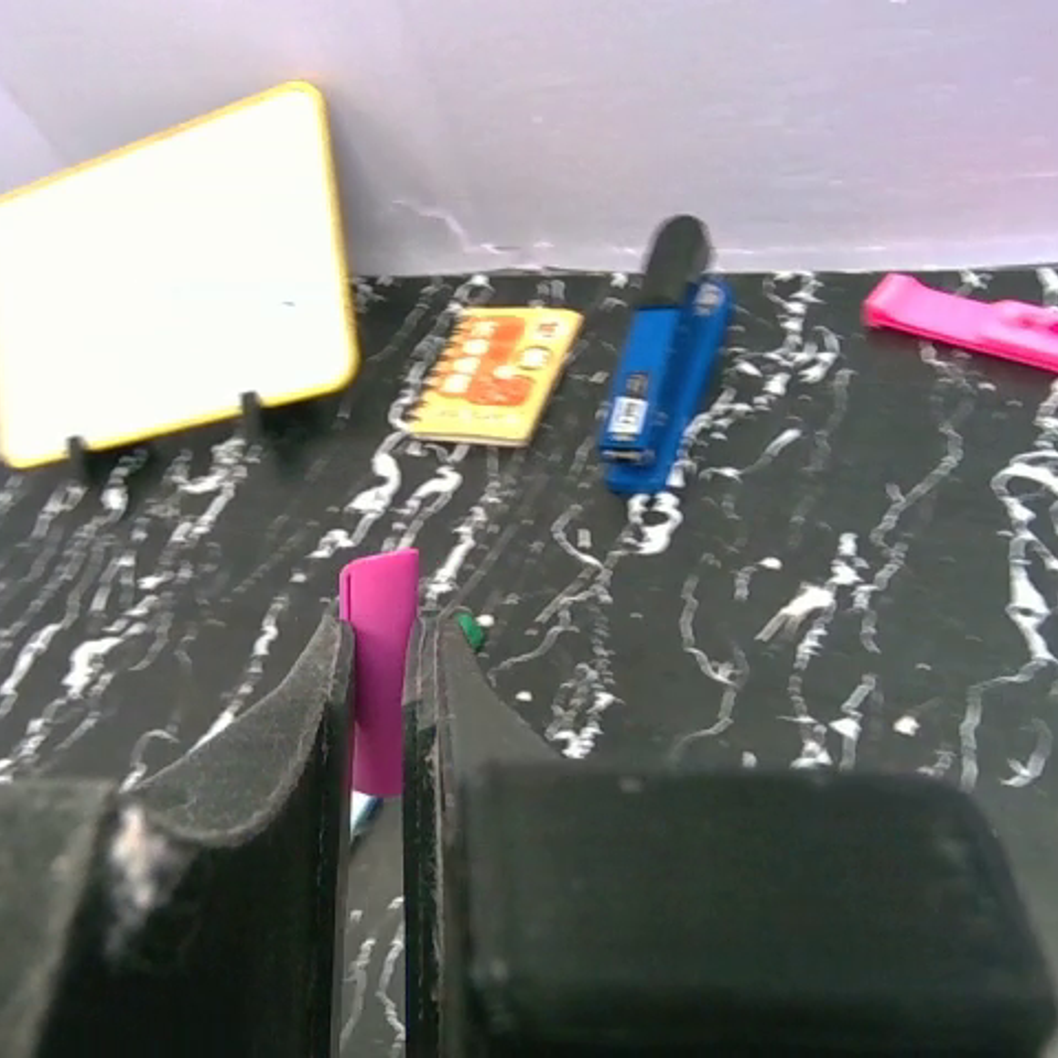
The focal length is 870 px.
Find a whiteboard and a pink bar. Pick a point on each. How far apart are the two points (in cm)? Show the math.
Whiteboard: at (162, 274), depth ~ 60.2 cm
Pink bar: at (1012, 331), depth ~ 39.3 cm
Difference in the image plane ~ 46.4 cm
Depth difference = 60.2 - 39.3 = 20.9 cm
Distance = sqrt(difference in the image plane**2 + depth difference**2) = sqrt(46.4**2 + 20.9**2) = 50.9 cm
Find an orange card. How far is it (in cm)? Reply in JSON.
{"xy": [505, 371], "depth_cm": 51.5}
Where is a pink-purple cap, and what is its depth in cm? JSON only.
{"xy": [380, 684], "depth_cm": 14.5}
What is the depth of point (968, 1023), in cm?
2.9
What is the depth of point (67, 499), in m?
0.640
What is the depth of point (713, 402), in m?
0.454
